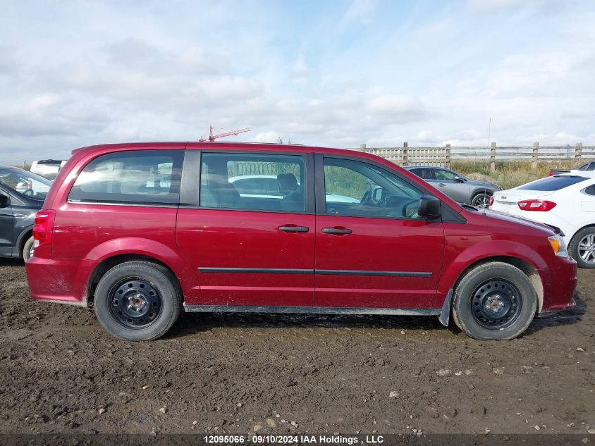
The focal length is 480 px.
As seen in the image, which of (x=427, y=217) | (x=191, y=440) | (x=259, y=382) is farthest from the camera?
(x=427, y=217)

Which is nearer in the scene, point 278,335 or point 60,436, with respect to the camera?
point 60,436

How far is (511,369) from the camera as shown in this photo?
3.87 meters

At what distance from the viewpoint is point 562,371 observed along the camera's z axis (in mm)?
3838

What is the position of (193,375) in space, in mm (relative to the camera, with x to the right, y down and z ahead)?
(-797, 1172, 3675)

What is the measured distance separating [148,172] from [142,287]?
104cm

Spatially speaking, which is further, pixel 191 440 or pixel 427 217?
pixel 427 217

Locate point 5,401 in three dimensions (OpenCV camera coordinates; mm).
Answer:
(-1968, 1209, 3237)

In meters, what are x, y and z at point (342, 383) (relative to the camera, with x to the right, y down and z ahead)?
(0.34, 1.20, 3.57)

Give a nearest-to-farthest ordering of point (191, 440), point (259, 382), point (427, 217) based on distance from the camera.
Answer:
point (191, 440)
point (259, 382)
point (427, 217)

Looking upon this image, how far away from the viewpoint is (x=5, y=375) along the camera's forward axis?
363cm

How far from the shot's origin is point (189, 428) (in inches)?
117

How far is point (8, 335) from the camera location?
4.47 m

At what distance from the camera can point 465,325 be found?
440 cm

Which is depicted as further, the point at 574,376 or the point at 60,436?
the point at 574,376

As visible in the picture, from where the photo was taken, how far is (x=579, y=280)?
6874 millimetres

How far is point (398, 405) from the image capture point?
3.27 meters

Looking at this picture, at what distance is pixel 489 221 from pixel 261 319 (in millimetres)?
2444

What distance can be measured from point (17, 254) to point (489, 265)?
20.7 ft

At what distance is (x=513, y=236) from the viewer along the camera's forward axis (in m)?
4.37

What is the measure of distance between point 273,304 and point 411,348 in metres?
1.29

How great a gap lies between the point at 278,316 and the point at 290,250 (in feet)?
3.84

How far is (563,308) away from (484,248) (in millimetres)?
1045
